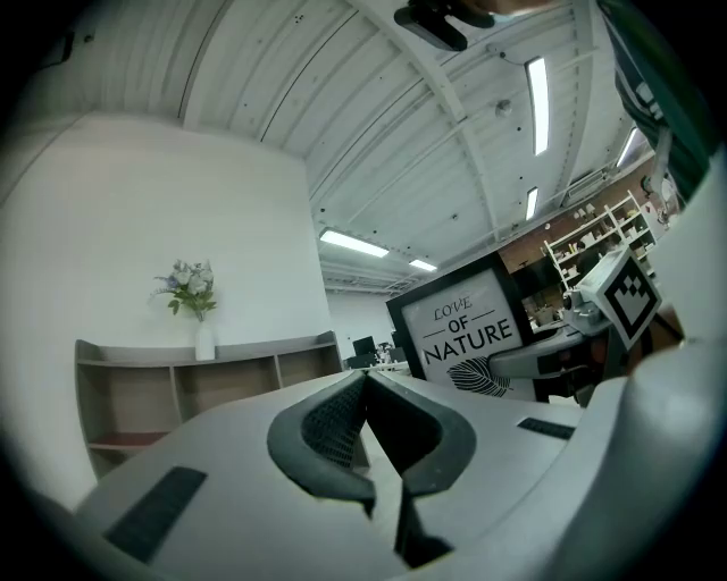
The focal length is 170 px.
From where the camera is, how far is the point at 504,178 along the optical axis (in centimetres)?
241.4

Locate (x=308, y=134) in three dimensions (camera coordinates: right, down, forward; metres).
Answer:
(-0.547, -1.534, 1.297)

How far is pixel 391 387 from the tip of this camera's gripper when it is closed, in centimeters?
2.7

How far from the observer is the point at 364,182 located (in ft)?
6.853

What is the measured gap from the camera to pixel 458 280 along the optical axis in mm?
200

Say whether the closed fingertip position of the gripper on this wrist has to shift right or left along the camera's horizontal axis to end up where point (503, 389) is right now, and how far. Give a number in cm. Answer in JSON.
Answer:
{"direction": "right", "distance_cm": 15.6}

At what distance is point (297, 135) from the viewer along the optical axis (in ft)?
4.165

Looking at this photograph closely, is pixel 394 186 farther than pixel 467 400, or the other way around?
pixel 394 186

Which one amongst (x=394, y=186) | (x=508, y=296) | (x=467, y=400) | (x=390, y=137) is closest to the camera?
(x=467, y=400)

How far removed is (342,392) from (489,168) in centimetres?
367.2

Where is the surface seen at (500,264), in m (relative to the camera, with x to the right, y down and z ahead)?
(0.164, -0.030, 0.174)

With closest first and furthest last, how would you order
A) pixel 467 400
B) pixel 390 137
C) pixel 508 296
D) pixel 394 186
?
1. pixel 467 400
2. pixel 508 296
3. pixel 390 137
4. pixel 394 186

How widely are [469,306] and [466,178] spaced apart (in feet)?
10.862

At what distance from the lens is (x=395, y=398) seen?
0.078 metres

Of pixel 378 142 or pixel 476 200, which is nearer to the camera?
pixel 378 142

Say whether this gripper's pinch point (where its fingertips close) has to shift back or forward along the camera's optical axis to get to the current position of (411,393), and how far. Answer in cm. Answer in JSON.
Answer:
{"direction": "back", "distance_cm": 3.4}

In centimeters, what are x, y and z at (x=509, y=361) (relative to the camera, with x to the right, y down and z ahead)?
(15.3, 7.6, 14.1)

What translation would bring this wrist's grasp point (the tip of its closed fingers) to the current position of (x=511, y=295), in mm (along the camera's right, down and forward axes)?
(163, -47, 54)

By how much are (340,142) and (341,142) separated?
1.2 cm

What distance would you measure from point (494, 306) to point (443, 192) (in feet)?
10.555

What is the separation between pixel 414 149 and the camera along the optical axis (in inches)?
68.95

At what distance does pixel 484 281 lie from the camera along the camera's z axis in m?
0.184

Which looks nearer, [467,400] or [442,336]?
[467,400]

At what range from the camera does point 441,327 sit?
20.6 centimetres

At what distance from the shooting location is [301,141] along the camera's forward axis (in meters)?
1.341

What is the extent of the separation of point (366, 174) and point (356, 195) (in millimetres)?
366

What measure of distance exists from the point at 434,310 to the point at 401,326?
2.07 inches
